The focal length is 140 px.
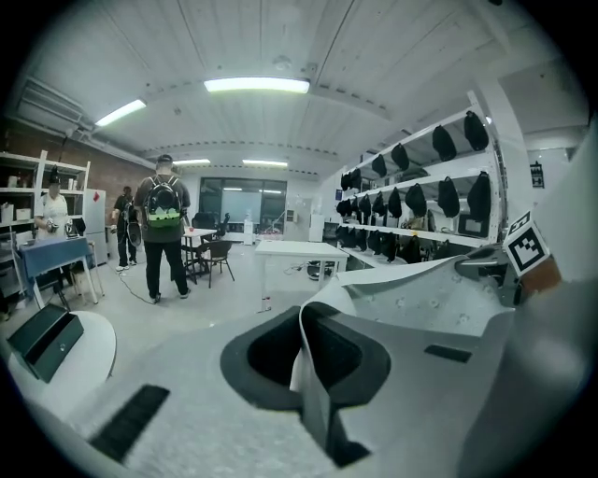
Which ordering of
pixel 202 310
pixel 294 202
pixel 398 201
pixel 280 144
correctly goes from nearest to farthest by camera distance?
pixel 398 201, pixel 202 310, pixel 280 144, pixel 294 202

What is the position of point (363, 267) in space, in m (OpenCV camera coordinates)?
(1.218, 0.550, 2.490)

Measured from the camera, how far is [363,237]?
5.194 feet

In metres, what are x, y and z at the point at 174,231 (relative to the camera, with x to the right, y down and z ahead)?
(-1.332, -0.078, 1.217)

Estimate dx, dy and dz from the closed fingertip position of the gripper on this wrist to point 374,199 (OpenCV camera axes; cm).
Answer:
(90.1, -52.8, 145.1)

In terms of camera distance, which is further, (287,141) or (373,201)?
(287,141)

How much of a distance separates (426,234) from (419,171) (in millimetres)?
724

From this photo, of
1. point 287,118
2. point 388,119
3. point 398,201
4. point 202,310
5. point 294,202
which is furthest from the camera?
point 294,202

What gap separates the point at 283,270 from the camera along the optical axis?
2802 millimetres

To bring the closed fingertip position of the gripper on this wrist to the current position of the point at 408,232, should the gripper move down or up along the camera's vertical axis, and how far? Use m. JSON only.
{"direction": "up", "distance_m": 0.099}

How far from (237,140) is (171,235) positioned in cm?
294.7

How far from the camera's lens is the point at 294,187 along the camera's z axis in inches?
199.49

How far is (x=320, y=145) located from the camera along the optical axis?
3.068m

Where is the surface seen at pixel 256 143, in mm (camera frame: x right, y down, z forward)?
(-1085, -2426, 3116)

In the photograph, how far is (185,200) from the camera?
4.324ft

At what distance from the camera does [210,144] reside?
290.1cm

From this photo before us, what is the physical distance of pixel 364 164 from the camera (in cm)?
163.7

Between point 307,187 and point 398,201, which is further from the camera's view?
point 307,187

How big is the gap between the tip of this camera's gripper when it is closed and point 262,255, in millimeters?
1048

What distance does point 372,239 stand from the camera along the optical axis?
53.91 inches

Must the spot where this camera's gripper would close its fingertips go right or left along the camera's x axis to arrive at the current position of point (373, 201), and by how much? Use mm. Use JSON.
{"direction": "right", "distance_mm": 917}

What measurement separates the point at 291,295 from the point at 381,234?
54.49 inches

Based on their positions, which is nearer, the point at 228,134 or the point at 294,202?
the point at 228,134

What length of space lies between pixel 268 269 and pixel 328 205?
3611mm

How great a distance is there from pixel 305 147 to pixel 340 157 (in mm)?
1036

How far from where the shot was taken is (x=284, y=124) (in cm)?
234.4

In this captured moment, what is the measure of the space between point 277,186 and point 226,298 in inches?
169.96
